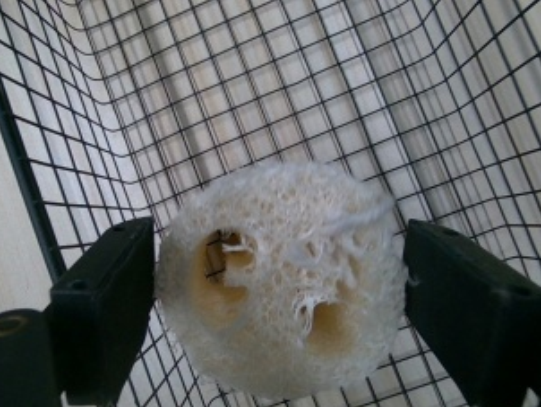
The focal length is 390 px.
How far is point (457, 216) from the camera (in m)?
0.169
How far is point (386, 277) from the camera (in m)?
0.088
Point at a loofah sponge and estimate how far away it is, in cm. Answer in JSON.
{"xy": [280, 273], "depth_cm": 8.5}
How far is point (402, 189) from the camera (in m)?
0.171
